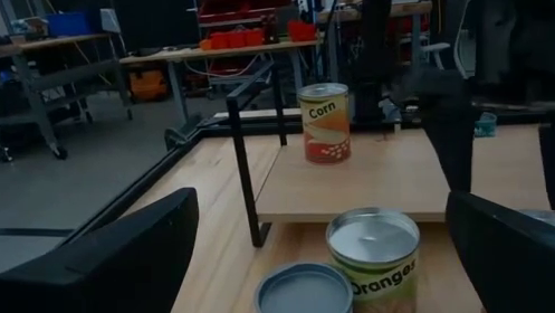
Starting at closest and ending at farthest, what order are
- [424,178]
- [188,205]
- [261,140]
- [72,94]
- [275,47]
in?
[188,205], [424,178], [261,140], [275,47], [72,94]

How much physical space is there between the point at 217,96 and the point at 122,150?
1.13 m

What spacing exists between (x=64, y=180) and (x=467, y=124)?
3.22m

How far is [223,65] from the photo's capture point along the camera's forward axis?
3594 mm

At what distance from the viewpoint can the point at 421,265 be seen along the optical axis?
0.36m

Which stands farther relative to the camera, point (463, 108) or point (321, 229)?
point (321, 229)

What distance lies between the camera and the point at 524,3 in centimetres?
24.2

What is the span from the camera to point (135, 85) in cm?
472.7

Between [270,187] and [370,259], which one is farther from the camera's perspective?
[270,187]

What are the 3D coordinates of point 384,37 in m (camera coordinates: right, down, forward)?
(0.189, -0.210, 0.622)

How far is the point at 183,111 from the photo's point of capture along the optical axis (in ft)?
11.54

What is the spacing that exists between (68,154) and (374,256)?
379.2cm

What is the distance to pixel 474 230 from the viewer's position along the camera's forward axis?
0.09 meters

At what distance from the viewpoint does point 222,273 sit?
396 mm

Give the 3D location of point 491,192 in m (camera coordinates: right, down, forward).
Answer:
(0.237, 0.040, 0.386)

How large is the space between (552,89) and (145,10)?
433.4cm

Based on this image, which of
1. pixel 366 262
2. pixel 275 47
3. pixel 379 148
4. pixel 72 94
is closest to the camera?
pixel 366 262

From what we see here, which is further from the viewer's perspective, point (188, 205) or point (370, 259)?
point (370, 259)

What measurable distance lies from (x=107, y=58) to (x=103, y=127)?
0.78m

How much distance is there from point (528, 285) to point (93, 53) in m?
4.29

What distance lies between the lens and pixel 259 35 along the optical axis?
312.0 centimetres

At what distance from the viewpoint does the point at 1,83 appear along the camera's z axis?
341.6cm

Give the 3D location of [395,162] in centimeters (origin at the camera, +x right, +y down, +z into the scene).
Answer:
(16.0, 0.8, 48.1)
